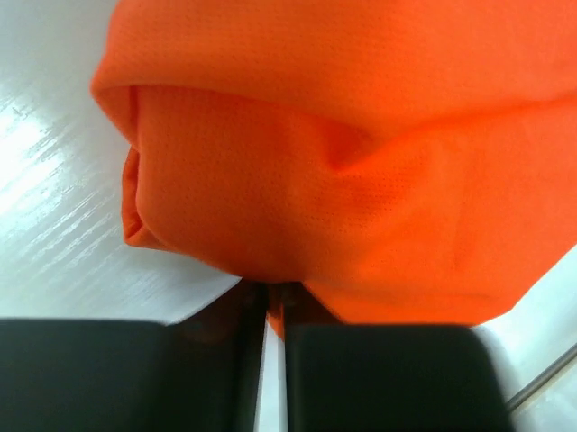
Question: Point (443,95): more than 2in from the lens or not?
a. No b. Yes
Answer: b. Yes

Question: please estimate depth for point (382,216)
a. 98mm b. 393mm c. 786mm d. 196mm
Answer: a. 98mm

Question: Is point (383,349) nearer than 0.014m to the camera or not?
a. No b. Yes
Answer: a. No

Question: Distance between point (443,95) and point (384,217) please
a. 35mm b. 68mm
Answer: a. 35mm

